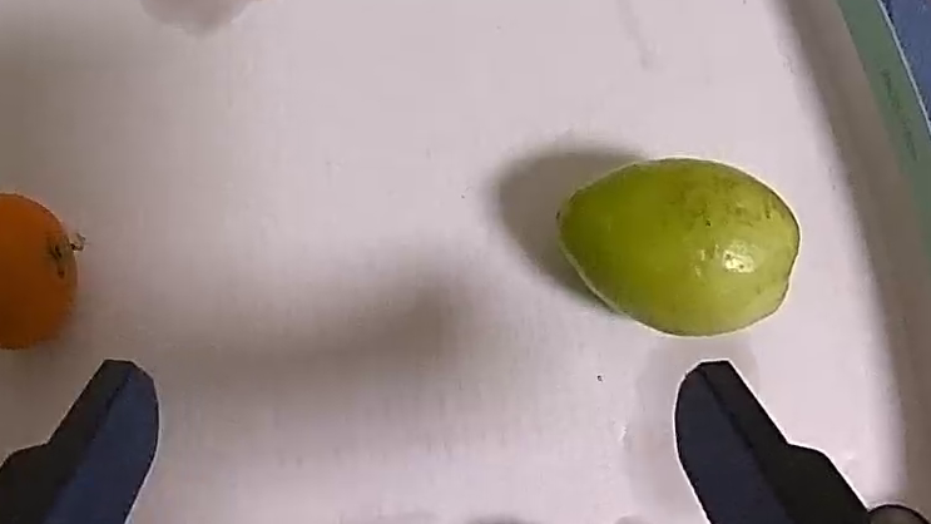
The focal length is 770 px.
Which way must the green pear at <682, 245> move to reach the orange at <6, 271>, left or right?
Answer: Left.
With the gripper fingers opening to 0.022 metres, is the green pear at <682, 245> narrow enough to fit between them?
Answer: No.
